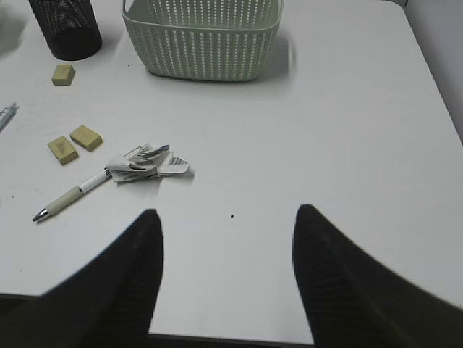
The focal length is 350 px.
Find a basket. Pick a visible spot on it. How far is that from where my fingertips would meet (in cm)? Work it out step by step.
Where the fingertips would meet: at (229, 235), depth ≈ 12.1 cm
Basket: at (202, 36), depth ≈ 44.0 cm
Ahead = object depth - fingertip depth = 44.0 - 12.1 = 31.9 cm
Right of the fingertips ≈ -3.6 cm
Down from the fingertips ≈ -17.8 cm
Straight-line distance = sqrt(ahead^2 + right^2 + down^2) = sqrt(31.9^2 + (-3.6)^2 + (-17.8)^2) = 36.7 cm
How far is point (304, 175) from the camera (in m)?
0.411
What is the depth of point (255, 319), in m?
0.316
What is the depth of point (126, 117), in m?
0.467
